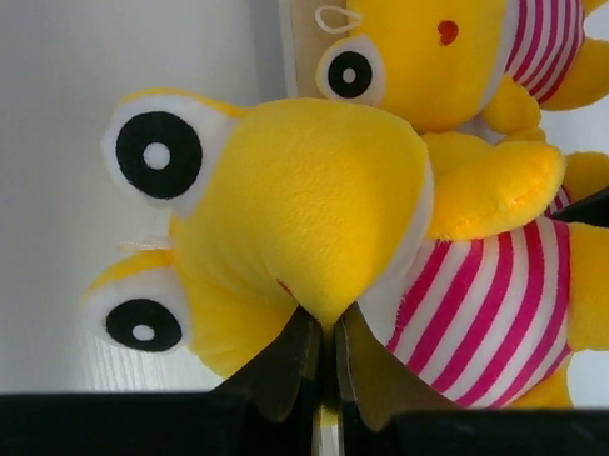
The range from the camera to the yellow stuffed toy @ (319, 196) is 120 mm.
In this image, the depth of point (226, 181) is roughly 127 mm.
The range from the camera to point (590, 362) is 516 mm.
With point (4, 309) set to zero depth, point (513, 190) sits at -140 mm.
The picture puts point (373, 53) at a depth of 254 mm.
